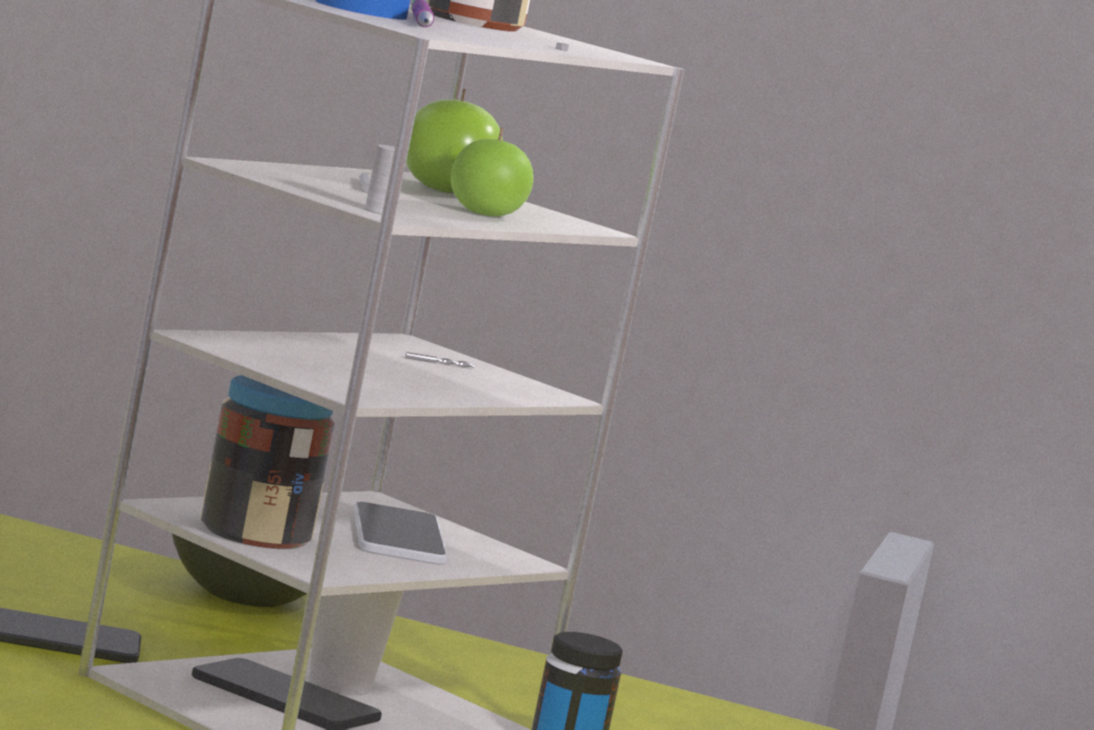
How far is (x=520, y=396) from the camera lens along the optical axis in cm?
263.6

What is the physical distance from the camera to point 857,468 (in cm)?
578.2

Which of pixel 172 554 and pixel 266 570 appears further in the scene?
pixel 172 554

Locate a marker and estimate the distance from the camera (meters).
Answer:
(422, 13), 2.500 meters

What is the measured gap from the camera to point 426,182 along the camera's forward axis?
8.742ft

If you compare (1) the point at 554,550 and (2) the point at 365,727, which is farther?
(1) the point at 554,550

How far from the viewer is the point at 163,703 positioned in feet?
8.491

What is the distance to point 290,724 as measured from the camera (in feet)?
8.152

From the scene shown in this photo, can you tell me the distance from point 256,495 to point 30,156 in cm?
391.2

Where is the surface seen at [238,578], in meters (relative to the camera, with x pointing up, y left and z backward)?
(-0.187, 0.270, -2.913)

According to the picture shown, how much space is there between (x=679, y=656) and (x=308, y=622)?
3.505 m

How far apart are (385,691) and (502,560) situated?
0.533 ft

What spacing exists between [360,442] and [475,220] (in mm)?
3605

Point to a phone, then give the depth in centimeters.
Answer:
[399, 532], 266.6 centimeters

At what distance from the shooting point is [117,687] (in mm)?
2617

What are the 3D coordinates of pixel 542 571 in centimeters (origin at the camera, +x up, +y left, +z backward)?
(-16.6, 0.4, -267.1)

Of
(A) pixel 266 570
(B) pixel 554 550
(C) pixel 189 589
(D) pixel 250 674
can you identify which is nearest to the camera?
(A) pixel 266 570

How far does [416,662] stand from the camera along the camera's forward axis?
9.451 feet

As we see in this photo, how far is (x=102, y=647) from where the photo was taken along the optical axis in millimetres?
2699
